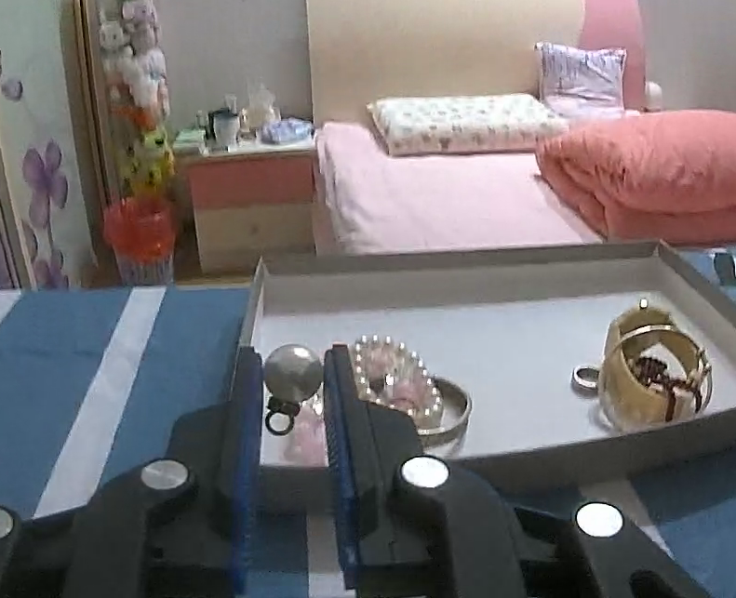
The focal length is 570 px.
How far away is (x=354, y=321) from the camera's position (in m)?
0.40

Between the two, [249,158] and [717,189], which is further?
[249,158]

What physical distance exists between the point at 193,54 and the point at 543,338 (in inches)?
79.51

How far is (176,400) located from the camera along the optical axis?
1.040 feet

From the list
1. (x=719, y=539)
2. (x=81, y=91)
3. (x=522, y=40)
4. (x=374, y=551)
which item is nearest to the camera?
(x=374, y=551)

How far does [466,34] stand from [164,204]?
1.32 m

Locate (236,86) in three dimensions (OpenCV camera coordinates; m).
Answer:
(-0.499, -0.817, 2.062)

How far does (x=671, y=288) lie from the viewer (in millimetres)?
411

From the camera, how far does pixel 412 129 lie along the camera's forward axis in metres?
1.79

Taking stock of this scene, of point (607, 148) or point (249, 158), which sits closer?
point (607, 148)

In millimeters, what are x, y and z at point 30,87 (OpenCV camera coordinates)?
(-1015, -623, 1425)

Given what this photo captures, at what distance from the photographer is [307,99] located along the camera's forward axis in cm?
212.6

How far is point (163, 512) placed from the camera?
73 mm

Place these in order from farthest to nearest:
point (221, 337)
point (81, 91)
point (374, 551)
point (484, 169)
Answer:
point (81, 91), point (484, 169), point (221, 337), point (374, 551)

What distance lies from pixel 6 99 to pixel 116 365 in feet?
4.53

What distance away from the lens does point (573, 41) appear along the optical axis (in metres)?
2.09

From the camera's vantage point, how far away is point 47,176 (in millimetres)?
1596

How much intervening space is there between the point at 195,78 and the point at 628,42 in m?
1.84

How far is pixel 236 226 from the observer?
1.98 metres

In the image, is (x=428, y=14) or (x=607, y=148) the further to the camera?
(x=428, y=14)

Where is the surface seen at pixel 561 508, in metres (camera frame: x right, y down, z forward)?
(0.092, 0.099, 0.246)

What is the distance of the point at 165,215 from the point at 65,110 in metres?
0.53

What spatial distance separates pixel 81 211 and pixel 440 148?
4.278 ft
